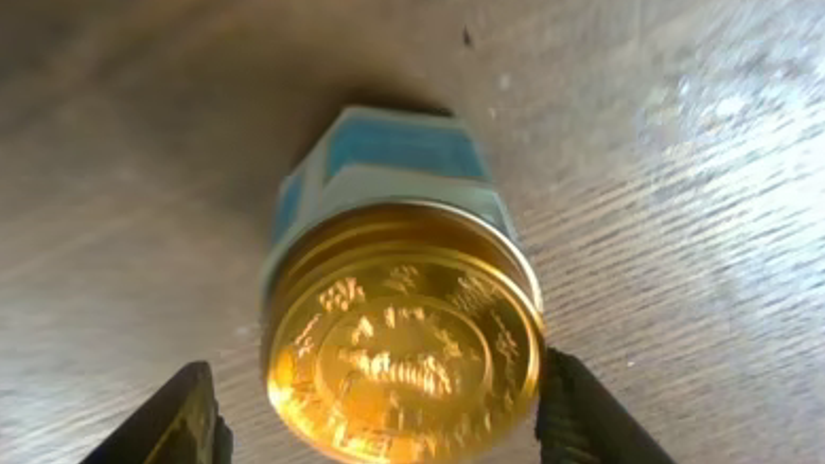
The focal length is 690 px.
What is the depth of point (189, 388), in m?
0.082
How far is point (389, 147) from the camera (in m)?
0.112
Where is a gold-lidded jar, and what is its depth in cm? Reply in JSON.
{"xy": [401, 295], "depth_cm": 8.4}
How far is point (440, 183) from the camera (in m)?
0.099
